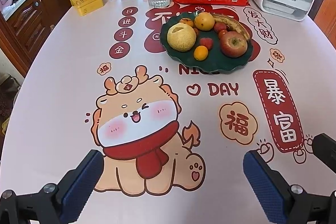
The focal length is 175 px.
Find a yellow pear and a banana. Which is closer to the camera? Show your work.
Yellow pear: pixel (181, 41), depth ≈ 36.7 cm
Banana: pixel (232, 24), depth ≈ 41.8 cm
Comparison: 36.7 < 41.8
Closer to the camera: yellow pear
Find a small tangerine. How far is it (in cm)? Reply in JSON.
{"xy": [200, 53], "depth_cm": 37.6}
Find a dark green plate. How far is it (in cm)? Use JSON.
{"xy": [229, 66], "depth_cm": 38.2}
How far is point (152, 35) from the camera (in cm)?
45.1
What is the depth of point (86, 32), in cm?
47.2
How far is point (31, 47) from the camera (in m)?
1.05
